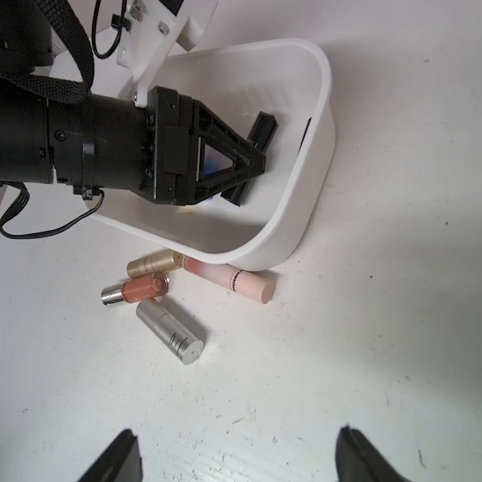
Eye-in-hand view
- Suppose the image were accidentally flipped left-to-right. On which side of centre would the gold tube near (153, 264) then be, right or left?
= right
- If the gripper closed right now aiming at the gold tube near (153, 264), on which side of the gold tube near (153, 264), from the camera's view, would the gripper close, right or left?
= right
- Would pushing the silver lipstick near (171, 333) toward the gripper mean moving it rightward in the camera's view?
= yes
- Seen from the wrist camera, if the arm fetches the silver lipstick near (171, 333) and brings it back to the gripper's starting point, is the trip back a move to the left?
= no
